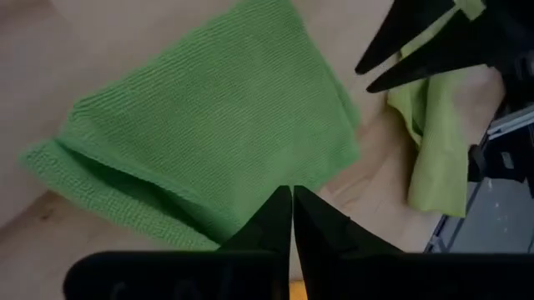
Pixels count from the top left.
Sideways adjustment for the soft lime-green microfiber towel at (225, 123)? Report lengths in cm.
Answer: Left: 3.9 cm.
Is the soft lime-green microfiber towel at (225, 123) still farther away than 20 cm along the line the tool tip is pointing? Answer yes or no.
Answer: No.
